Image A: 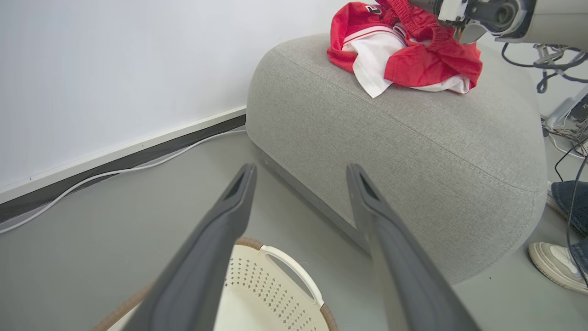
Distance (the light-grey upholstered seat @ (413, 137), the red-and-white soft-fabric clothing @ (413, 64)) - 10 cm
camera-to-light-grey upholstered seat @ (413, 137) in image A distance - 30 cm
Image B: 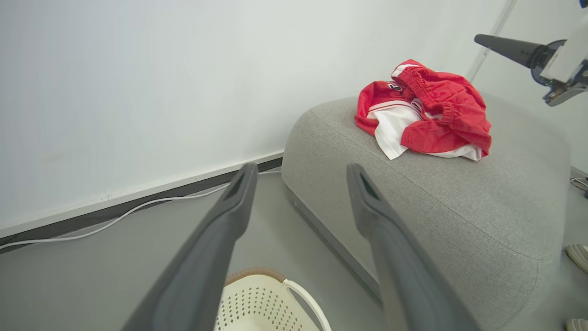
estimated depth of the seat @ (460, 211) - 32 cm
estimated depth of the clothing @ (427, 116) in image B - 38 cm
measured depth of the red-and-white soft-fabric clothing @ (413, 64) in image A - 31 cm
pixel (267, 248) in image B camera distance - 54 cm
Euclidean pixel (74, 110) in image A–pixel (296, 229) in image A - 46 cm
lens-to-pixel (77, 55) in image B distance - 33 cm
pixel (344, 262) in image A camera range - 45 cm
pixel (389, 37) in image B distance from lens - 77 cm
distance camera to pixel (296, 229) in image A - 48 cm
